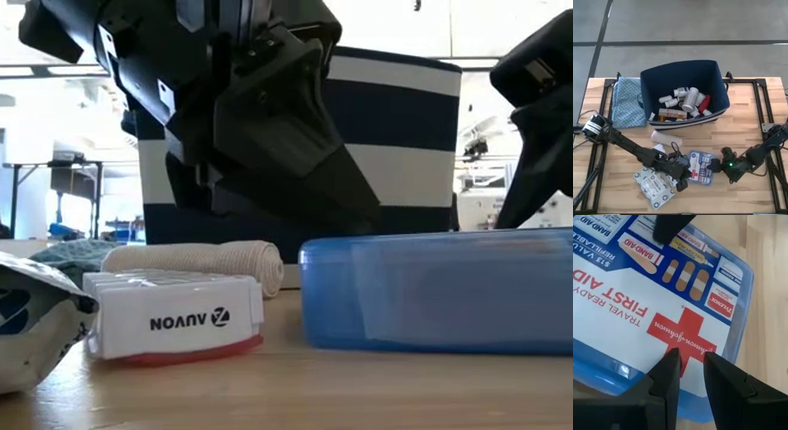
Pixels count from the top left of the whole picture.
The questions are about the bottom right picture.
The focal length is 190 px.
hand-frame displacement to the red cross located at (x=683, y=336) ... left 0.4 cm; up 0.9 cm; forward 1.1 cm
